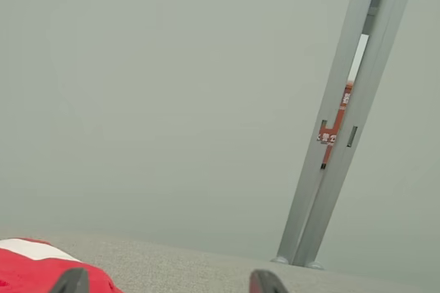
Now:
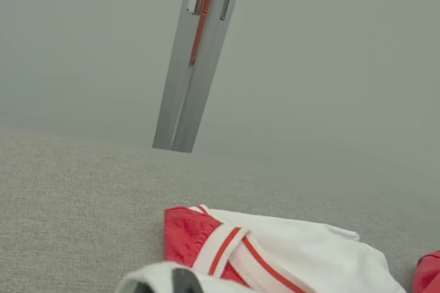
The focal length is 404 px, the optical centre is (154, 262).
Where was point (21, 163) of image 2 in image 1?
[192, 284]
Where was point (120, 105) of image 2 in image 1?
[250, 217]
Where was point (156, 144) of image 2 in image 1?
[281, 251]
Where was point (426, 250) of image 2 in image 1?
out of view
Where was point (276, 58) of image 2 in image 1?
[402, 177]
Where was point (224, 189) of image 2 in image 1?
out of view
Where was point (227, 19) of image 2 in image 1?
[354, 145]
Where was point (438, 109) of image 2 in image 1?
out of view
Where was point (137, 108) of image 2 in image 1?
[265, 220]
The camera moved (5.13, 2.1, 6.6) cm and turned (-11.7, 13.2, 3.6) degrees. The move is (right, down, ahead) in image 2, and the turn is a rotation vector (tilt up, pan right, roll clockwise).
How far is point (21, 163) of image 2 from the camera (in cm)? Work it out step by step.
In image 1: (192, 284)
Lens distortion: small
Without the rotation = (192, 284) rotated by (11.7, -13.2, -3.6) degrees = (97, 201)
Shift in x = 97 - 21 = 76 px
Pixels from centre = 97 - 154 = -57 px
Depth = (focal length · move right - pixels from centre · move ahead) / shift = (404 · 5.13 - (-57) · 6.6) / 76 = (2072.52 - (-376.2)) / 76 = 2448.72 / 76 = 32.2 cm
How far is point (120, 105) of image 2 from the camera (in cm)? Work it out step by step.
In image 1: (250, 217)
Lens distortion: small
Without the rotation = (250, 217) rotated by (11.7, -13.2, -3.6) degrees = (151, 129)
Shift in x = 151 - 120 = 31 px
Pixels from centre = 151 - 154 = -3 px
Depth = (focal length · move right - pixels from centre · move ahead) / shift = (404 · 5.13 - (-3) · 6.6) / 31 = (2072.52 - (-19.8)) / 31 = 2092.32 / 31 = 67.5 cm
